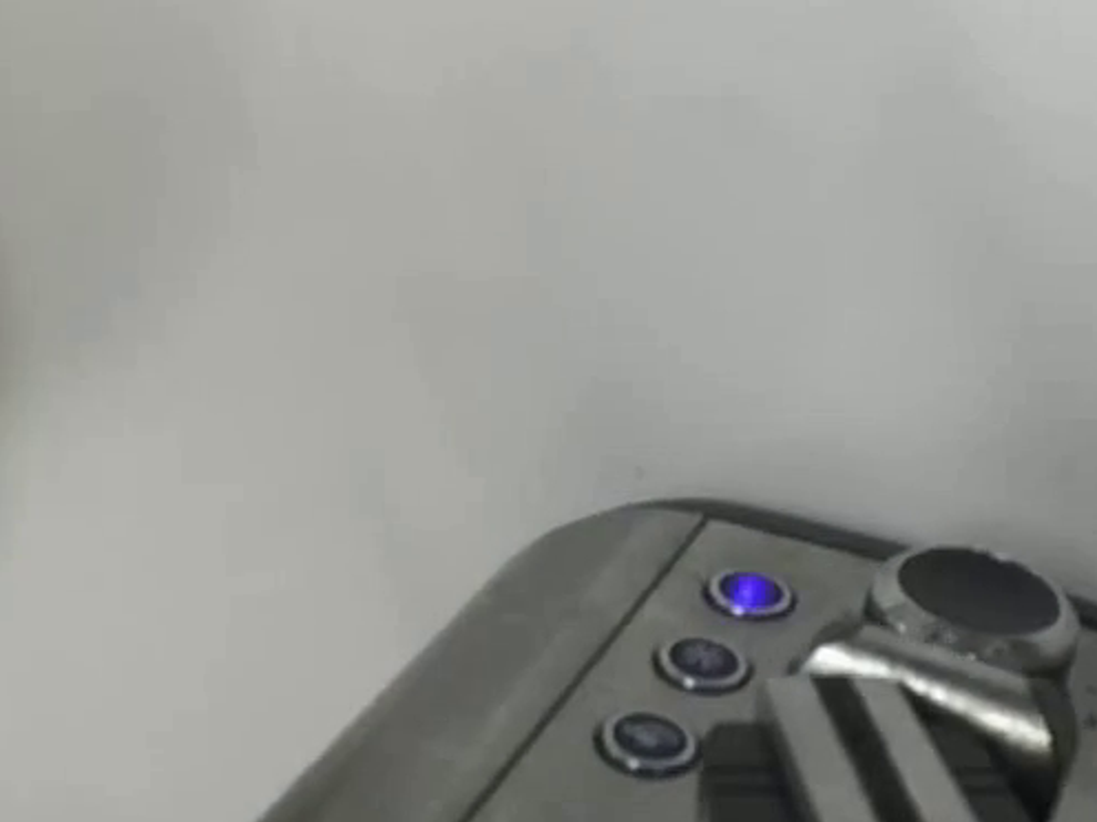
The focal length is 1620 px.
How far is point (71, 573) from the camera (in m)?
0.341
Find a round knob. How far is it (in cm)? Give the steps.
Location: (963, 599)
Endpoints: (879, 572), (1076, 634)
Size in pixels = √((1076 − 879)² + (634 − 572)²) = 207 px
Real size ≈ 2.5 cm
Depth = focal length × real size / size in pixels = 1620 × 2.5 / 207 = 19.6 cm
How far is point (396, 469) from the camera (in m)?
0.297
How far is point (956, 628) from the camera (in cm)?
19.7
